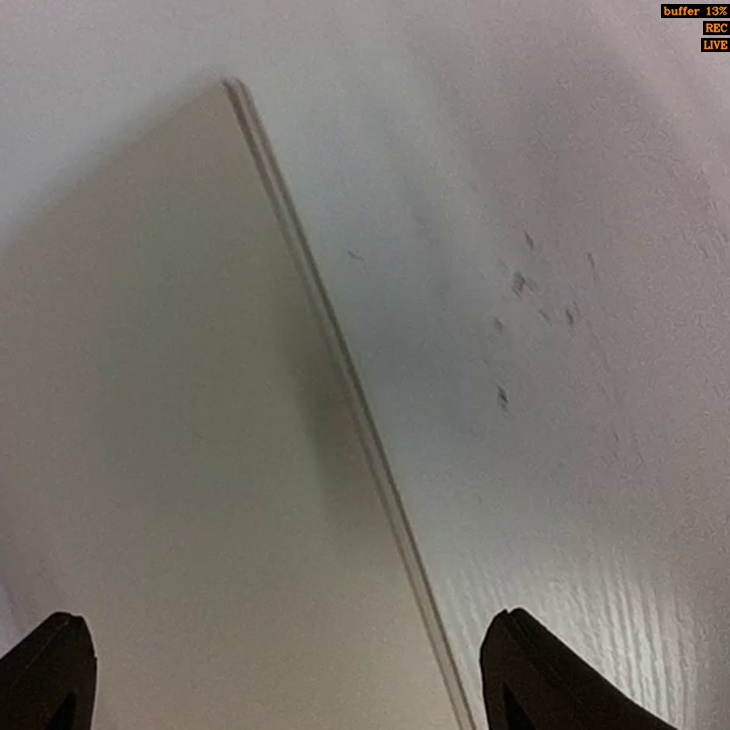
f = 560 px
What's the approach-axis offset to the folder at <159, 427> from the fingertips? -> 149mm
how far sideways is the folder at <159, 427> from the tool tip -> left: 58mm
